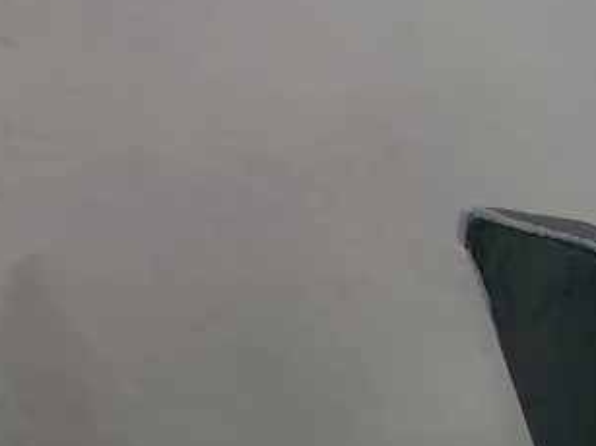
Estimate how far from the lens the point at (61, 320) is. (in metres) 0.116
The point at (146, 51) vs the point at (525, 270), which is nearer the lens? point at (525, 270)
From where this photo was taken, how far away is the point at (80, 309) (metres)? 0.118
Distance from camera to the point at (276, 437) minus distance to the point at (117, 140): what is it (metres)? -0.020
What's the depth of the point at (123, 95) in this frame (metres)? 0.137
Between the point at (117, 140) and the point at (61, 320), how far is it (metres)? 0.035
